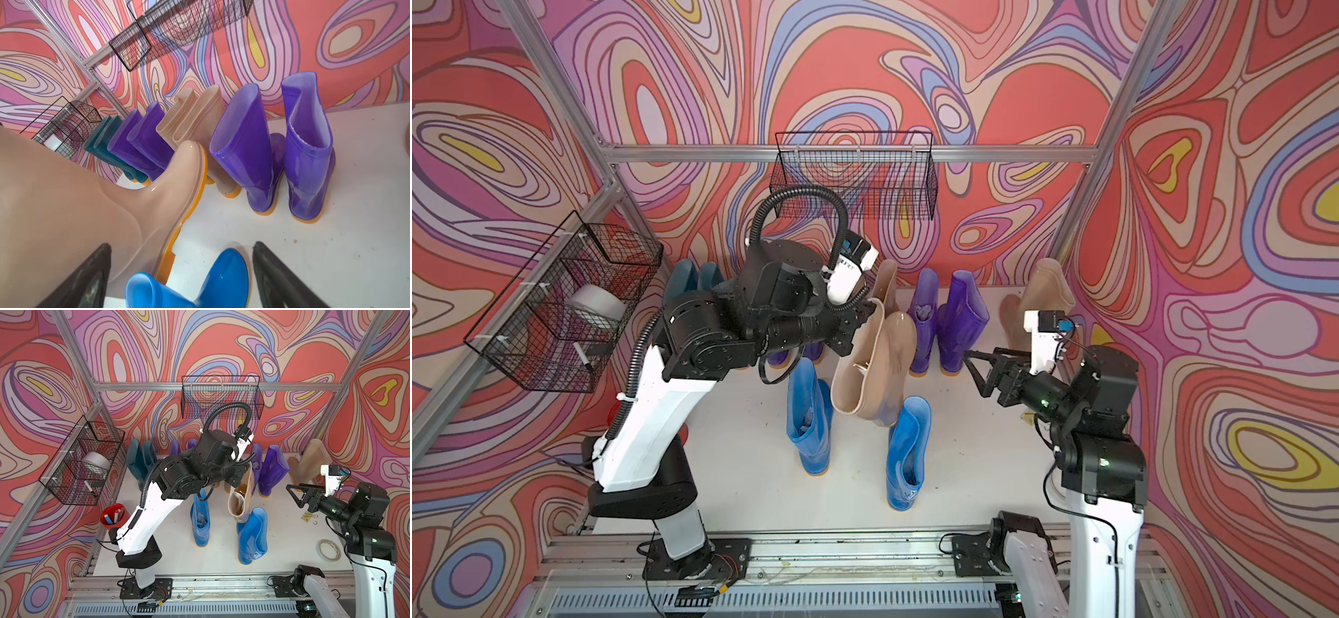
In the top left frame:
1. From the camera, how far is the spot at (258, 286)?
~3.7 in
2. Depth of the spot at (137, 52) from the viewer?
~26.2 in
3. Looking at this photo, what's the depth of the spot at (139, 194)?
~9.8 in
4. From the camera, how far is the spot at (209, 279)?
~14.7 in
5. Say how far the spot at (258, 286) is from the spot at (139, 194).
~7.8 in
